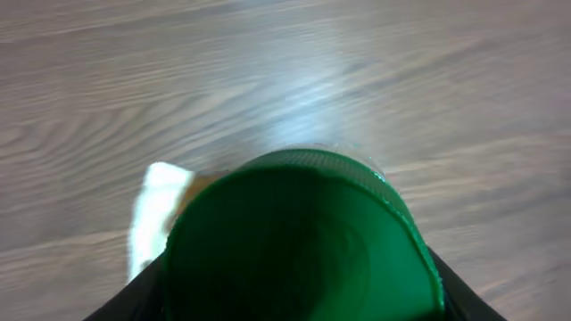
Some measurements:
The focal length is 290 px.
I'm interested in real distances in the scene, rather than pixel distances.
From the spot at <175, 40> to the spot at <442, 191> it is 0.344 m.
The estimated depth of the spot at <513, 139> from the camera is 0.342 m.
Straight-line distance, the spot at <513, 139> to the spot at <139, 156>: 0.429 m.
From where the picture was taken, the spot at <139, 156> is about 0.308 m away.
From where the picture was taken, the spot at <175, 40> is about 0.310 m away.
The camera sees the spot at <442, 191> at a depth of 0.335 m.
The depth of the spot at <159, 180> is 0.309 m.
